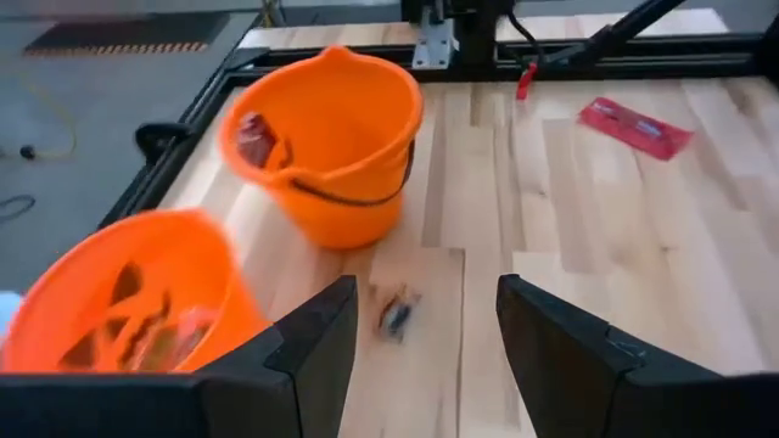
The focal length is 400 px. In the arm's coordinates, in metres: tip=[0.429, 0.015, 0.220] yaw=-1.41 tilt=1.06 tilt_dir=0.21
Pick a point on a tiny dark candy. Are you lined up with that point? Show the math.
Tiny dark candy: pixel (396, 313)
Going straight down, the gripper lands: below the image
Offset right in the image: about -0.028 m
Offset up in the image: about 0.107 m
Image right, in the arm's axes = (cos(yaw), sin(yaw)) = (cos(-1.41), sin(-1.41)) = (0.160, -0.987)
Image up, in the arm's axes = (-sin(yaw), cos(yaw)) = (0.987, 0.160)
Move = offset right * image right + offset up * image up = -0.028 * (0.160, -0.987) + 0.107 * (0.987, 0.160) = (0.101, 0.045) m
New position = tip + move = (0.429, 0.015) + (0.101, 0.045) = (0.530, 0.060) m
Length of the move = sqrt(0.101^2 + 0.045^2) = 0.111 m
Lined up (within 0.02 m)? 0.111 >= 0.02, so no
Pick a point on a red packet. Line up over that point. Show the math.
Red packet: pixel (253, 138)
Going straight down, the gripper lands: below the image
Offset right in the image: about -0.147 m
Offset up in the image: about 0.234 m
Image right, in the arm's axes = (cos(yaw), sin(yaw)) = (cos(-1.41), sin(-1.41)) = (0.160, -0.987)
Image up, in the arm's axes = (-sin(yaw), cos(yaw)) = (0.987, 0.160)
Move = offset right * image right + offset up * image up = -0.147 * (0.160, -0.987) + 0.234 * (0.987, 0.160) = (0.207, 0.183) m
New position = tip + move = (0.429, 0.015) + (0.207, 0.183) = (0.636, 0.198) m
Length of the move = sqrt(0.207^2 + 0.183^2) = 0.276 m
Lined up to begin with (within 0.02 m)? 0.276 >= 0.02, so no
